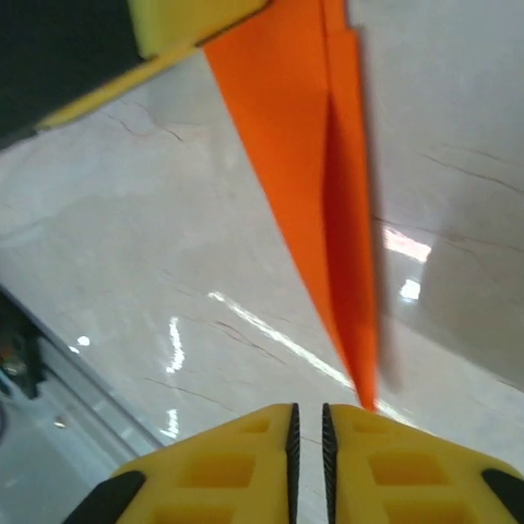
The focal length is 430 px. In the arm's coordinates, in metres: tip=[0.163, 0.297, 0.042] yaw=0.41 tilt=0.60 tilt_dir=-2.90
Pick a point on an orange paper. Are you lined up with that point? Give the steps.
Orange paper: at (285, 68)
Spot straight below the gripper: (379, 352)
Error right in the image ≈ -0.029 m
Error up in the image ≈ 0.074 m
Image right, in the arm's axes = (cos(yaw), sin(yaw)) = (cos(0.41), sin(0.41)) = (0.917, 0.399)
Image up, in the arm's axes = (-sin(yaw), cos(yaw)) = (-0.399, 0.917)
Move = error right × image right + error up × image up = -0.029 × (0.917, 0.399) + 0.074 × (-0.399, 0.917) = (-0.056, 0.056) m
Target = tip + move = (0.163, 0.297) + (-0.056, 0.056) = (0.107, 0.353) m
Length of the move = √((-0.056)² + 0.056²) = 0.079 m
Lined up (within 0.02 m)? 0.079 ≥ 0.02, so no
